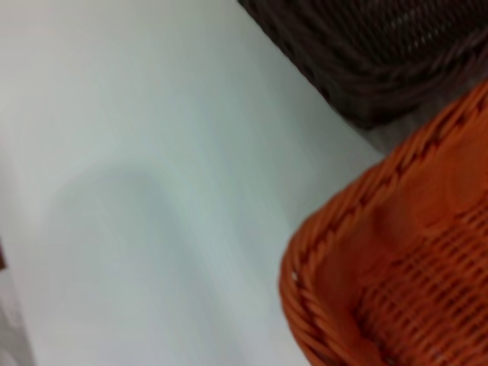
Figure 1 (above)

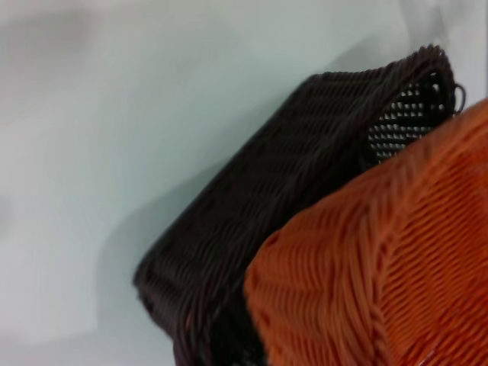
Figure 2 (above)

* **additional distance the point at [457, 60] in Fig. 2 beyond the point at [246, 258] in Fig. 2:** 31.6 centimetres
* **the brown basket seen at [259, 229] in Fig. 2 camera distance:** 26.0 centimetres
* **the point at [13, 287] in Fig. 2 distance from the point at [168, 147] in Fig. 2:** 12.1 centimetres
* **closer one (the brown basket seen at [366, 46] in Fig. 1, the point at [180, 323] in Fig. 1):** the point at [180, 323] in Fig. 1
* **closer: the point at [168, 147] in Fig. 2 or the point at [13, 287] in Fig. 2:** the point at [13, 287] in Fig. 2
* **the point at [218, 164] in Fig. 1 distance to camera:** 29.5 centimetres
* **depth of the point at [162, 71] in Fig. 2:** 28.9 centimetres
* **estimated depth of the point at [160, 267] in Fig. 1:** 27.7 centimetres
